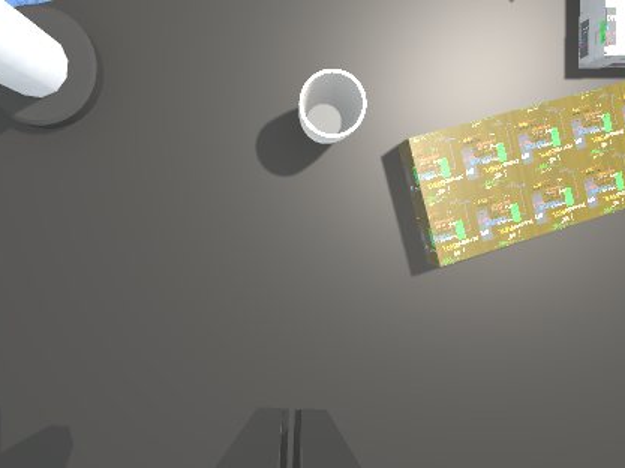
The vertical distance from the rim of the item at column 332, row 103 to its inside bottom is 2.7 inches.
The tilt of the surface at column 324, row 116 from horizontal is 0 deg.
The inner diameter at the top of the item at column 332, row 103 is 1.6 inches.
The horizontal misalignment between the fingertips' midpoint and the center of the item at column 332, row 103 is 5.1 inches.
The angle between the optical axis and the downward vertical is 4 deg.
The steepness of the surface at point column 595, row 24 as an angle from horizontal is 90 deg.
